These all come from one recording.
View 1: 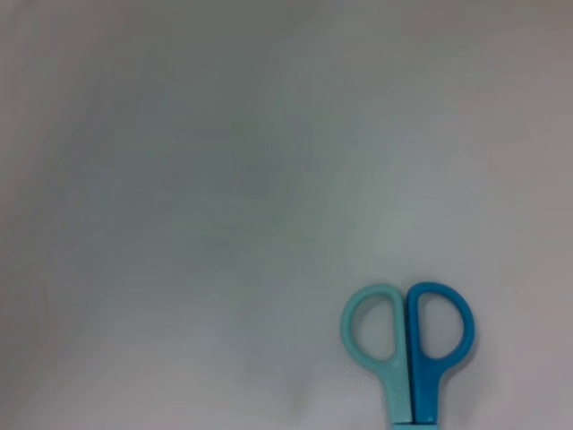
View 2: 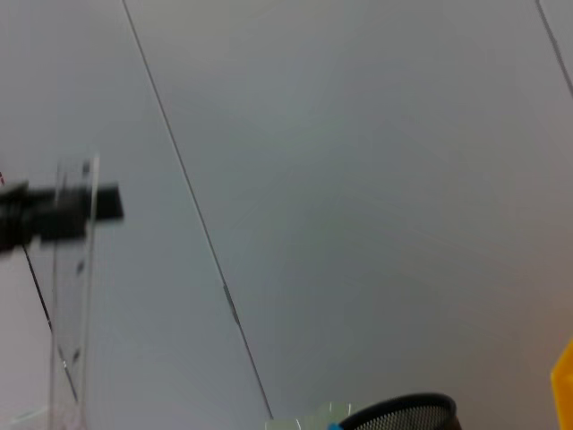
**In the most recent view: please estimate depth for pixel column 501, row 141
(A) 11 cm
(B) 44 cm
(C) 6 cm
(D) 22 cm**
(B)

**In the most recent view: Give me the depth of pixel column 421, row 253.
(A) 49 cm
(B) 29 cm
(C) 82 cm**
(A)

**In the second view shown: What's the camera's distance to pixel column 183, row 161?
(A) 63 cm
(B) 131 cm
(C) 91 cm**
(A)

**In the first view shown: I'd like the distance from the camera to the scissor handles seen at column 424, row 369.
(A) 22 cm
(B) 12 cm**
(A)

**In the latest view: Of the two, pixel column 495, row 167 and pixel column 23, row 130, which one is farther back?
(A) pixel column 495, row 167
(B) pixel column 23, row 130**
(B)

